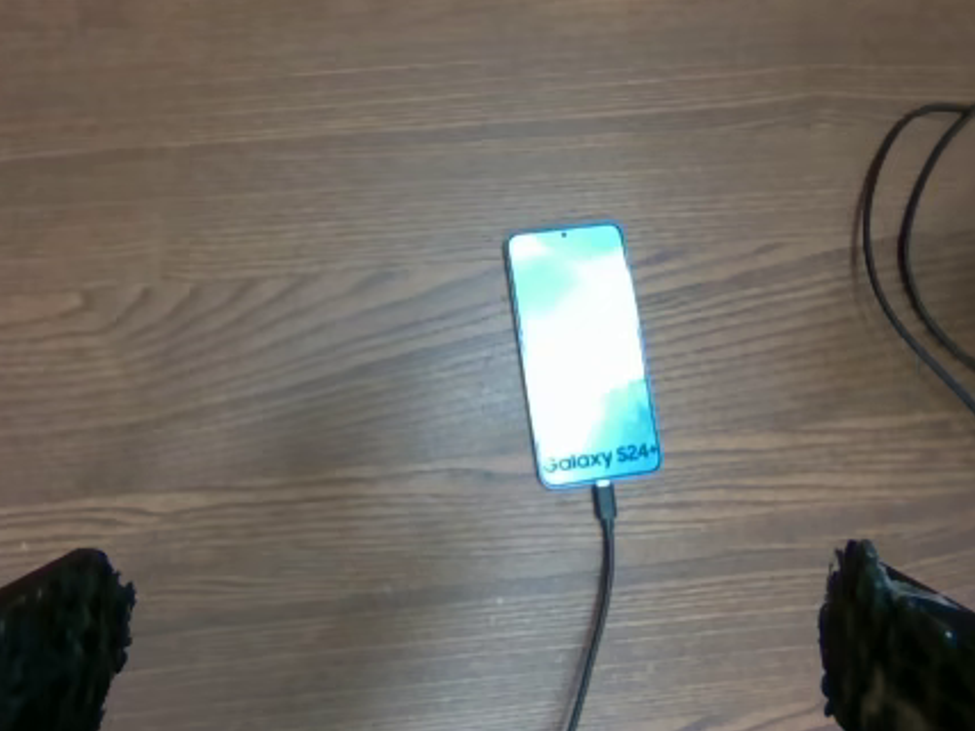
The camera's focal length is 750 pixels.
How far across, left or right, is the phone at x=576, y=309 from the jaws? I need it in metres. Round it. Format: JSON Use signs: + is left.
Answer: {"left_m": -0.06}
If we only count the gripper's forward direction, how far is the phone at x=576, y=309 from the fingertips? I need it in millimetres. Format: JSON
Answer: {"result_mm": 349}
